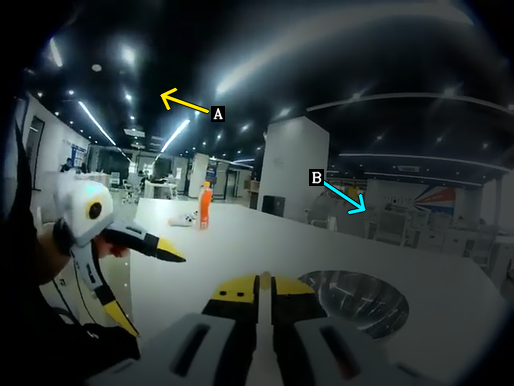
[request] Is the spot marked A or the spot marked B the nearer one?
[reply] The spot marked B
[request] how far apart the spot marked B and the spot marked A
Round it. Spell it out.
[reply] Four hundred fifty-six centimetres
